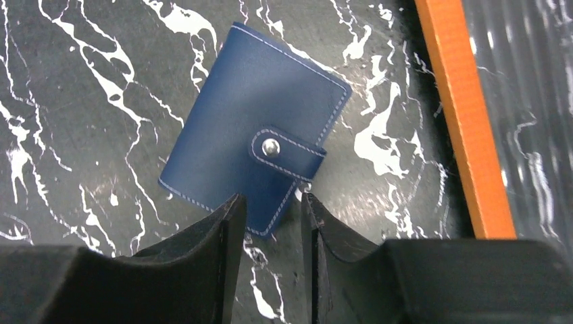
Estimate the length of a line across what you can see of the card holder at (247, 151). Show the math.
True size ≈ 7.9 cm
Edges: (195, 102), (319, 164)
Size in the image = √((319 - 195)² + (164 - 102)²) = 139 px
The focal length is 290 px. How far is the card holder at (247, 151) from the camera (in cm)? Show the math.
Depth = focal length × true size / size in the image = 290 × 7.9 / 139 = 16.5 cm
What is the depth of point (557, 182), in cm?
18.2
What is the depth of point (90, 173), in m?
0.19
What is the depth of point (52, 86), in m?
0.18
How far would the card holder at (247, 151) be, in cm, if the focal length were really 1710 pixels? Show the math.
Depth = focal length × true size / size in the image = 1710 × 7.9 / 139 = 97.2 cm
